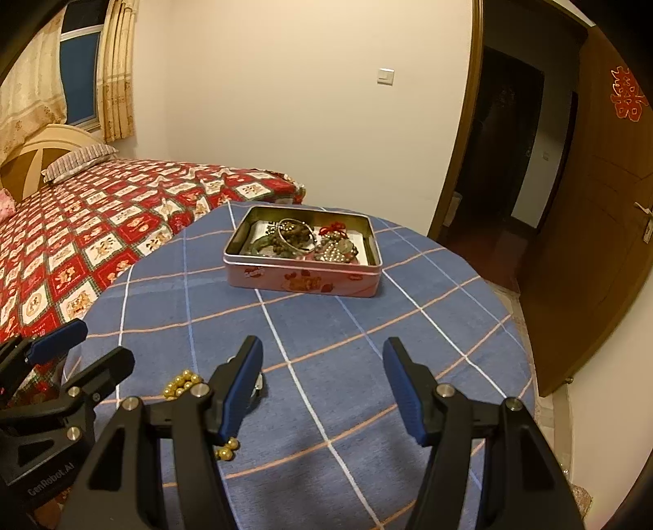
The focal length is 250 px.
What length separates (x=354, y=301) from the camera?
1.034 ft

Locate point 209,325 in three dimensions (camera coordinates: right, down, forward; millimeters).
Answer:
(-125, 54, 261)

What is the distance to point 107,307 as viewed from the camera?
0.241 meters

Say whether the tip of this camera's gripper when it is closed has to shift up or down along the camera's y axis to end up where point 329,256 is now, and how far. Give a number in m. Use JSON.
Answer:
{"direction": "up", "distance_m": 0.069}

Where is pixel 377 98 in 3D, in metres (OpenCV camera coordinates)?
(0.323, -1.002, 1.096)

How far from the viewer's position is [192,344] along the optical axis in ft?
0.783

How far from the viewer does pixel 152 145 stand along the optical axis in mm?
1743

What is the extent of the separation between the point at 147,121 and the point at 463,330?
2.652 meters

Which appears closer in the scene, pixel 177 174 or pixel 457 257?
pixel 457 257

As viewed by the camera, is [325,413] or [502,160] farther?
[502,160]

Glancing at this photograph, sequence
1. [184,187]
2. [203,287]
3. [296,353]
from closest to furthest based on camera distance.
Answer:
[296,353] < [203,287] < [184,187]

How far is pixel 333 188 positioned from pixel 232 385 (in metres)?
1.591

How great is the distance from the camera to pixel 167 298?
11.02 inches

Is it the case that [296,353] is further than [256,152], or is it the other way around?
[256,152]

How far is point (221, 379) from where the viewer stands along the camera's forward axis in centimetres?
8.1

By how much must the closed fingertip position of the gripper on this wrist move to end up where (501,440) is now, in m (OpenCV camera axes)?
(0.056, 0.014, -0.079)

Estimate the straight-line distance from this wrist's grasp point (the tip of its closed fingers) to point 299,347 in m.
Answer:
0.131

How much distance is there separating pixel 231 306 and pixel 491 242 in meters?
2.455

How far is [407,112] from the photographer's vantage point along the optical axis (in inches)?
42.49

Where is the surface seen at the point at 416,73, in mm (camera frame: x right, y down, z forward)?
(519, -1092, 918)

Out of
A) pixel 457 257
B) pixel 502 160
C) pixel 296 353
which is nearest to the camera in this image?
pixel 296 353

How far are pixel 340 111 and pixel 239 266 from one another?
1.356 metres

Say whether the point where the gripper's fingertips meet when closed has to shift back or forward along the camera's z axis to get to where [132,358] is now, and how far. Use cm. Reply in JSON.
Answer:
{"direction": "back", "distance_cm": 1.9}

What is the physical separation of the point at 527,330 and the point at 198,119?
2826 mm

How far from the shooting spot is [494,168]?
2107 millimetres

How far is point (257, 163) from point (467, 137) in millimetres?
1402

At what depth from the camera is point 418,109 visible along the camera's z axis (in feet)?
3.424
